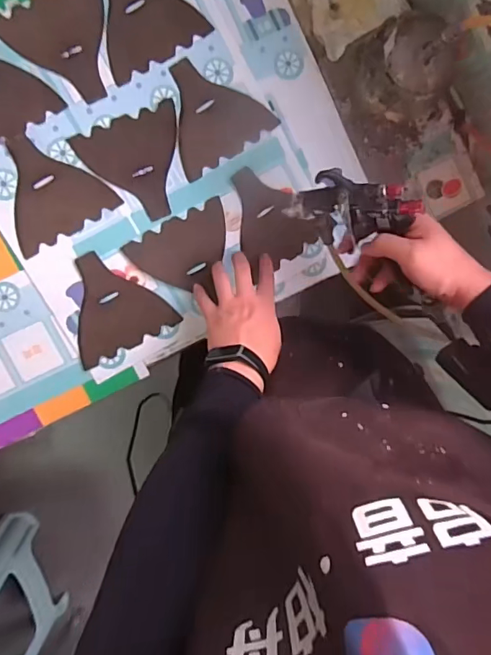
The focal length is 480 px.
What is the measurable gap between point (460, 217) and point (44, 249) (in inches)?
24.31

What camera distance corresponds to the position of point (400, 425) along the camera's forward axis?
0.45 meters

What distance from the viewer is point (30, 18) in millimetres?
543

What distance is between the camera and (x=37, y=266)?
2.064 ft

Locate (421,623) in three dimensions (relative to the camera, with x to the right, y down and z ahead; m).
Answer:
(0.080, 0.129, 0.235)

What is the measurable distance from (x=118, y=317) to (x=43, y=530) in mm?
1158

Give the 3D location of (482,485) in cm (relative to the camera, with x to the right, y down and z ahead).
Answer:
(19.5, 12.5, 40.8)

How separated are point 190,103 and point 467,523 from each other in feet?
1.76

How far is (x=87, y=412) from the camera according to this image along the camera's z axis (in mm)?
1609

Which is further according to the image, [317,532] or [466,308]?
[466,308]

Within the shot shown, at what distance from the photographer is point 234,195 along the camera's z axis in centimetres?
61.3

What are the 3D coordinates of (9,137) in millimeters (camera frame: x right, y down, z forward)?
(-290, -238, 578)

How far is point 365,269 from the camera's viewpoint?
53.1cm

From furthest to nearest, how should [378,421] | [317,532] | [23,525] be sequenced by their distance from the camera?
1. [23,525]
2. [378,421]
3. [317,532]

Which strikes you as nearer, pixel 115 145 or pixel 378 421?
pixel 378 421

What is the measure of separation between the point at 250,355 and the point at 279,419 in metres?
0.15

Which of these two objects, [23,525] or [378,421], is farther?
[23,525]

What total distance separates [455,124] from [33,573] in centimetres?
149.1

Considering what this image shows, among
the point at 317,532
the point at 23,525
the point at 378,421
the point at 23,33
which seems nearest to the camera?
the point at 317,532

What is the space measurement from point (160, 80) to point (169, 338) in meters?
0.33

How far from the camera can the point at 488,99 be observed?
528 millimetres

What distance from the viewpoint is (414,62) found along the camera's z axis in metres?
0.47

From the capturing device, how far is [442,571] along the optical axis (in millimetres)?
253
